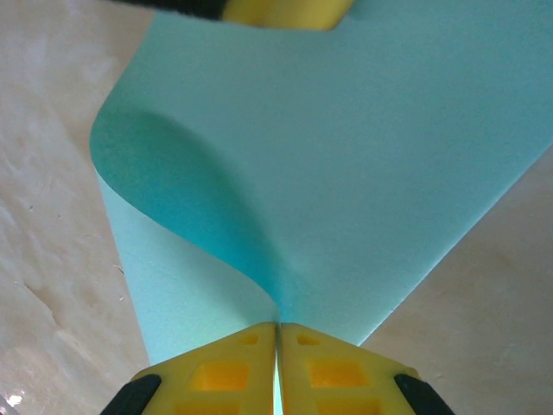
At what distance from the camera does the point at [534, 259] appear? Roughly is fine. From the lens, the point at [534, 259] is about 3 in away.
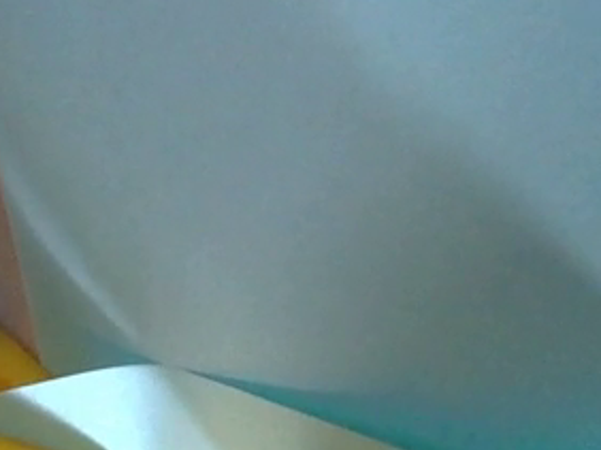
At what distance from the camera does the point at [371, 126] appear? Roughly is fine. From the lens, the point at [371, 126] is about 3 in away.
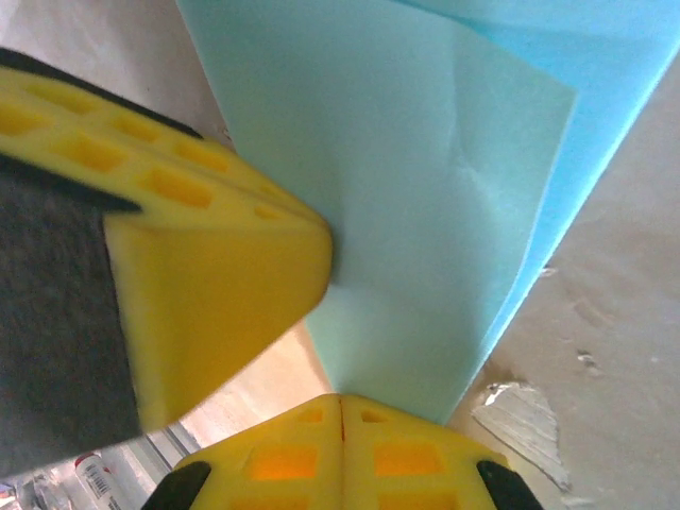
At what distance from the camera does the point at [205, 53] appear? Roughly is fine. From the lens, the point at [205, 53] is about 3 in away.
